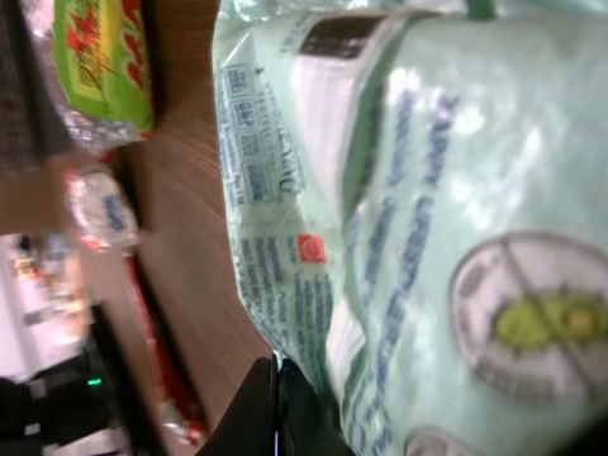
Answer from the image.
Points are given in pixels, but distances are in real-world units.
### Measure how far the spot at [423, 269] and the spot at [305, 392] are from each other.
around 0.031 m

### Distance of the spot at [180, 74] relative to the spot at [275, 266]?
around 0.098 m

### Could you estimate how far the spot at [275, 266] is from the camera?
around 0.099 m

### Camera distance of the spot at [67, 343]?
around 2.468 m

